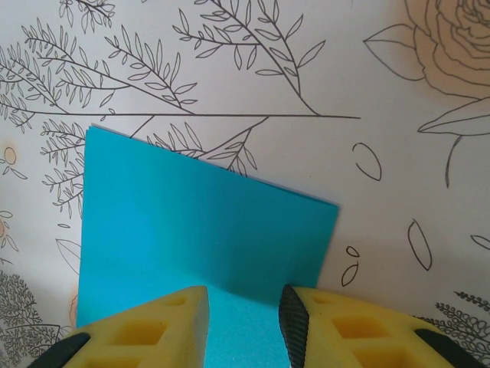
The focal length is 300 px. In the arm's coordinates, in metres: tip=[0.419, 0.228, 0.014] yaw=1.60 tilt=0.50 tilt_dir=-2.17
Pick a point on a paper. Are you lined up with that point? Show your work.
Paper: pixel (200, 222)
Where the gripper would land: (254, 293)
Error right in the image ≈ -0.019 m
Error up in the image ≈ 0.022 m
Image right, in the arm's axes = (cos(yaw), sin(yaw)) = (cos(1.60), sin(1.60)) = (-0.029, 1.000)
Image up, in the arm's axes = (-sin(yaw), cos(yaw)) = (-1.000, -0.029)
Move = error right × image right + error up × image up = -0.019 × (-0.029, 1.000) + 0.022 × (-1.000, -0.029) = (-0.021, -0.020) m
New position = tip + move = (0.419, 0.228) + (-0.021, -0.020) = (0.398, 0.208) m
Length of the move = √((-0.021)² + (-0.020)²) = 0.029 m
Lined up (within 0.02 m)? 0.029 ≥ 0.02, so no
